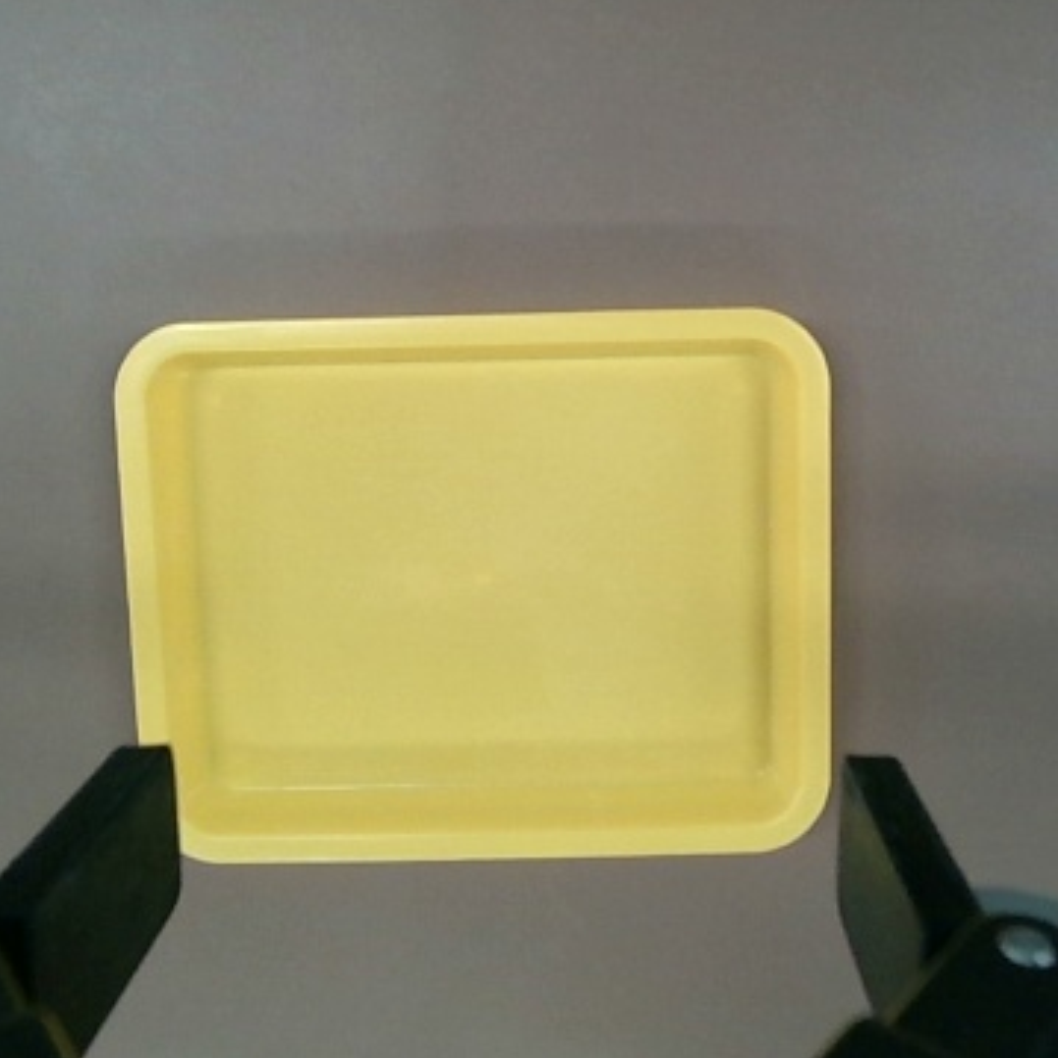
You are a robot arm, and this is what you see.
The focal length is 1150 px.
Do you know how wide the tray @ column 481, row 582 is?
about 328 millimeters

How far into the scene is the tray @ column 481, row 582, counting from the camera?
about 565 millimeters

